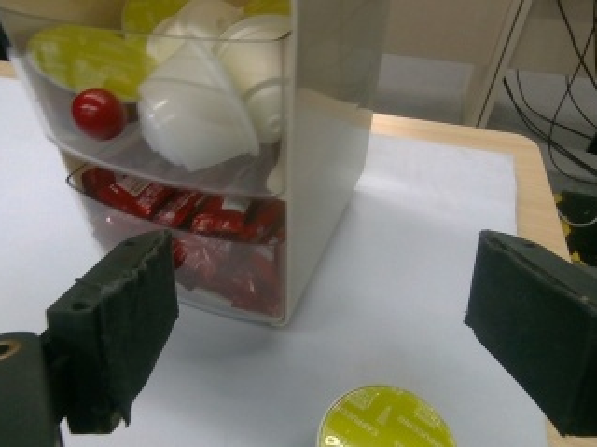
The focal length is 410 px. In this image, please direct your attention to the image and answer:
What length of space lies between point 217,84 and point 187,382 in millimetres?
151

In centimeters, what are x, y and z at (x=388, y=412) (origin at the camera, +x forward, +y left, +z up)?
(16.4, -3.7, -7.7)

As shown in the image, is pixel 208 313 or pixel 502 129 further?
pixel 502 129

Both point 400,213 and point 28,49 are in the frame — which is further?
point 400,213

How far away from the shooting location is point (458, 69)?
201.6cm

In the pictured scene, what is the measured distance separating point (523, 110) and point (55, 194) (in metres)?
2.002

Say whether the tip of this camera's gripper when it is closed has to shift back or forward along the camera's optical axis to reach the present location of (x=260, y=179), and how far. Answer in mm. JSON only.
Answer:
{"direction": "forward", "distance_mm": 41}

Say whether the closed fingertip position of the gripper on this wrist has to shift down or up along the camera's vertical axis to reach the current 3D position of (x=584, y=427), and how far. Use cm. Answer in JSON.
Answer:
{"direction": "down", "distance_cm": 2.6}

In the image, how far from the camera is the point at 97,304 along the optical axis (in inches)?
2.50

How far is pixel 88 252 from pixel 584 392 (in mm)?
282

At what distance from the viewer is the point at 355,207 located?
0.317m

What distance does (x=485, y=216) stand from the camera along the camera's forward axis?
1.035 feet

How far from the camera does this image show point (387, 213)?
1.030ft

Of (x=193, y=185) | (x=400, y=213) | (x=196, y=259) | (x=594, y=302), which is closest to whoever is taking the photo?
(x=594, y=302)

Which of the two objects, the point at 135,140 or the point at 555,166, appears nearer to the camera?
the point at 135,140

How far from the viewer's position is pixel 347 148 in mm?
238

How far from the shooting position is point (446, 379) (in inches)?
8.48

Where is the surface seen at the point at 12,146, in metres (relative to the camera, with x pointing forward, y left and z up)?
(0.369, 0.269, 0.073)

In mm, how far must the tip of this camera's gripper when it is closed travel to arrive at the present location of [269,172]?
51

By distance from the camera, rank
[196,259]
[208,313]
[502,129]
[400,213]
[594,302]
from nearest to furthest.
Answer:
[594,302], [196,259], [208,313], [400,213], [502,129]

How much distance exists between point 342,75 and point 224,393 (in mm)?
165

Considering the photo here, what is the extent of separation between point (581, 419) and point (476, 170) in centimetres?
32.3

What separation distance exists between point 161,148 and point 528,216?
0.314 m

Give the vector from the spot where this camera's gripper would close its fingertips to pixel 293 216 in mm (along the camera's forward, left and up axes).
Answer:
(57, 7, 11)

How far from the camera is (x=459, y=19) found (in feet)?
4.535

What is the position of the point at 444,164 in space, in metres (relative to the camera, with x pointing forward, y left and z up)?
(0.367, -0.131, 0.053)

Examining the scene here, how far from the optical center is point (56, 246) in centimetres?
27.6
